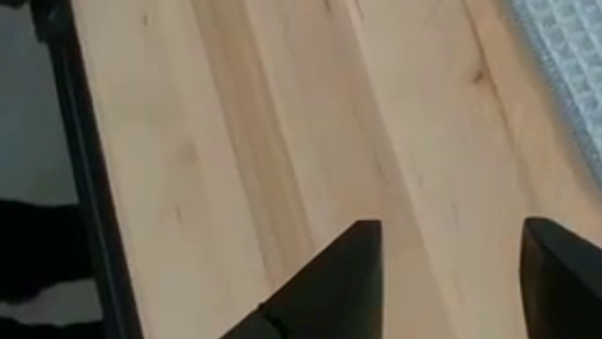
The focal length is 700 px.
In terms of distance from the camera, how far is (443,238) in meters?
0.25

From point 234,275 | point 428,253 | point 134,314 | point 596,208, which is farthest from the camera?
point 134,314

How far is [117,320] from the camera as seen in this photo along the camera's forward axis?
328 mm

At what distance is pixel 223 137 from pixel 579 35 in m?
0.15

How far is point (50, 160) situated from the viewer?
1514 millimetres

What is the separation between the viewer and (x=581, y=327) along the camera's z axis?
0.08 meters

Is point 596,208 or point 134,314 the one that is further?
point 134,314

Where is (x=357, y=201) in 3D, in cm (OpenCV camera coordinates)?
(2.2, 1.2, 26.7)

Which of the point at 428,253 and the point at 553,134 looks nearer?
the point at 553,134

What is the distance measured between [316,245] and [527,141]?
91 millimetres

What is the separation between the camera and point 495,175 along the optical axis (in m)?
0.24

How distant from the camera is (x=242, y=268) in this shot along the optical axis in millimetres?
294

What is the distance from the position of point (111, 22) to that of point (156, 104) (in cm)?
5.2

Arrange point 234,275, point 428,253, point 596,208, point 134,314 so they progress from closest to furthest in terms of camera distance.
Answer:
point 596,208, point 428,253, point 234,275, point 134,314

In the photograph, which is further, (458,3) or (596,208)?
(458,3)

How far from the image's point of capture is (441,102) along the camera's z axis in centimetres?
25.2

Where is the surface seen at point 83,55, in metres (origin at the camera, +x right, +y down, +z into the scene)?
(-0.104, -0.056, 0.354)

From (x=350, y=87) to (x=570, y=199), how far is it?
9.5cm

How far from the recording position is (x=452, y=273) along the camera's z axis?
0.24 m

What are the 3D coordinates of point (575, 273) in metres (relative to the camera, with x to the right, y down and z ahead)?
(0.033, 0.013, 0.082)

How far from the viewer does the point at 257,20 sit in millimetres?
299

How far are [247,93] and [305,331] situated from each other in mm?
234

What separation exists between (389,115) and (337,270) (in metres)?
0.18
